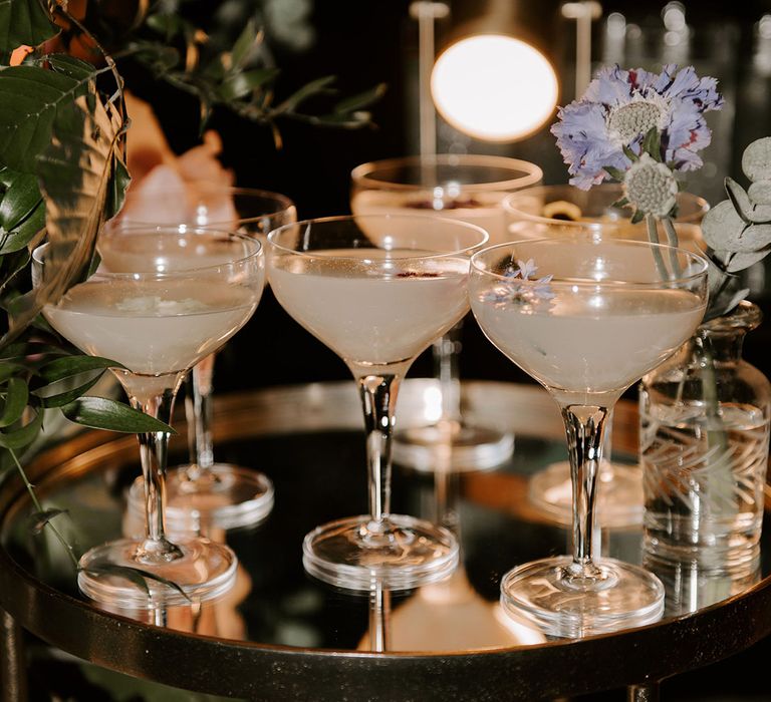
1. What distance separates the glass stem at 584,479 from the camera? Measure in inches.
30.6
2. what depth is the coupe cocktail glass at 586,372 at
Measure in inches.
29.3
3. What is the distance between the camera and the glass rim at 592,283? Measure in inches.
28.2
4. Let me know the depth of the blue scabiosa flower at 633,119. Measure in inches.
28.8
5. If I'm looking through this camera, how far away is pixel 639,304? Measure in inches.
28.3
